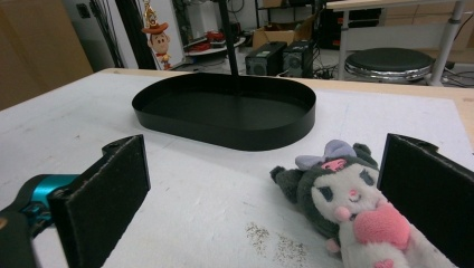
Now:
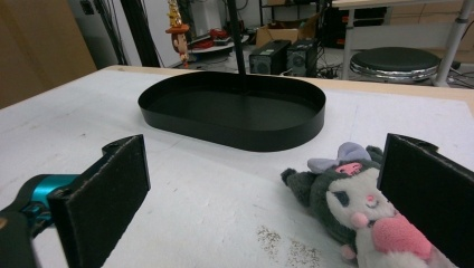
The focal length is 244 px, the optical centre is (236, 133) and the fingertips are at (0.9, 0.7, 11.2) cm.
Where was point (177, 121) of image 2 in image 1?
[170, 121]
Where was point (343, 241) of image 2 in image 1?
[328, 236]
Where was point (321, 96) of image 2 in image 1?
[311, 96]
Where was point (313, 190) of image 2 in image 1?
[300, 186]
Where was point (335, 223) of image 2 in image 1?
[320, 218]
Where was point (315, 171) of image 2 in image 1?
[302, 168]
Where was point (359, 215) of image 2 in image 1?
[341, 209]
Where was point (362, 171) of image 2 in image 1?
[346, 167]
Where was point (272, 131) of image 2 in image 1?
[262, 130]
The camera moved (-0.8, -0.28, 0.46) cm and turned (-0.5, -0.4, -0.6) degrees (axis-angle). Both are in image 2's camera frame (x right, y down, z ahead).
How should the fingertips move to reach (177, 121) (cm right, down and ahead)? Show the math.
Match in image 1: (170, 121)
Lens distortion: small
Without the rotation = (170, 121) rotated by (0.5, 0.4, 0.6) degrees = (172, 118)
Shift in x = 172 - 177 = -5 px, too small to triangulate
Estimated depth ~ 32.4 cm
Right of the camera = (x - centre x) * depth / focal length = (177 - 236) * 32.4 / 244 = -7.8 cm
Down from the camera = (y - centre y) * depth / focal length = (121 - 133) * 32.4 / 244 = -1.6 cm
From the fingertips = (right, down, depth) - fingertips = (-7.8, -1.6, 32.4) - (0.9, 0.7, 11.2) = (-8.7, -2.3, 21.2) cm
Between the fingers? no
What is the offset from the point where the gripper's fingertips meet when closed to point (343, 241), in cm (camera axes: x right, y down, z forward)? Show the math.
Match in image 1: (328, 236)
Lens distortion: small
Without the rotation = (328, 236) rotated by (0.5, 0.4, 0.6) degrees = (329, 235)
Shift in x = 329 - 343 = -14 px
Pixels from centre = 329 - 236 = 93 px
Depth = (focal length * move right - pixels from centre * move ahead) / shift = (244 * (-0.8) - 93 * 0.46) / (-14) = (-195.2 - 42.78) / (-14) = -237.98 / (-14) = 17.0 cm
Right of the camera = (x - centre x) * depth / focal length = (343 - 236) * 17.0 / 244 = 7.5 cm
Down from the camera = (y - centre y) * depth / focal length = (241 - 133) * 17.0 / 244 = 7.5 cm
From the fingertips = (right, down, depth) - fingertips = (7.5, 7.5, 17.0) - (0.9, 0.7, 11.2) = (6.6, 6.8, 5.8) cm
Between the fingers? no
